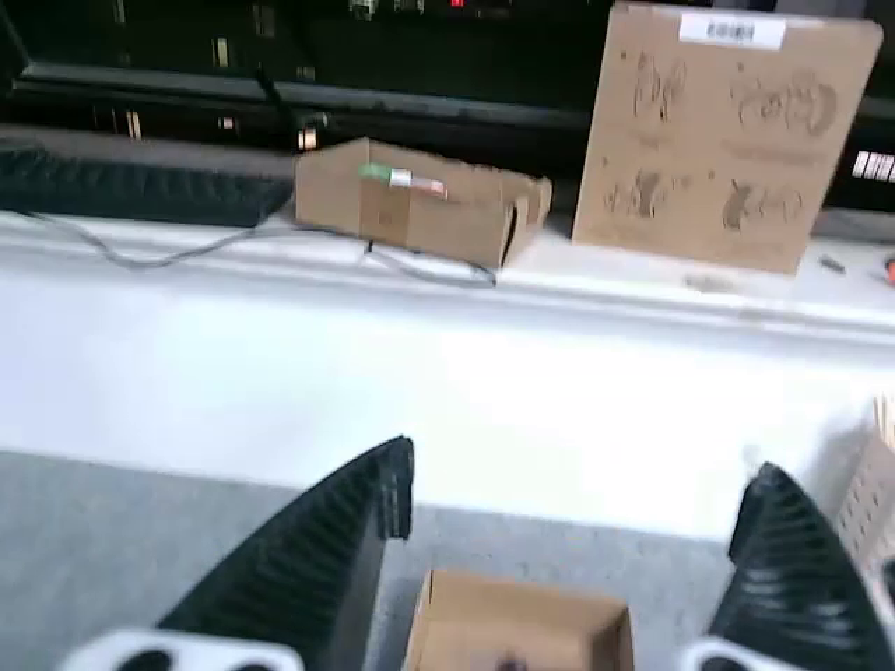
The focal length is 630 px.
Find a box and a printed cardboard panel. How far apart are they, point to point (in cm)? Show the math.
Box: at (518, 618), depth ~ 50.3 cm
Printed cardboard panel: at (727, 133), depth ~ 48.4 cm
Gap in the image plane ~ 41.1 cm
Depth gap = 50.3 - 48.4 = 1.9 cm
Straight-line distance = sqrt(gap in the image plane**2 + depth gap**2) = sqrt(41.1**2 + 1.9**2) = 41.1 cm
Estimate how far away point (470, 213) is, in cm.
46.6
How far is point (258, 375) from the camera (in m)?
0.586
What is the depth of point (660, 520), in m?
0.622
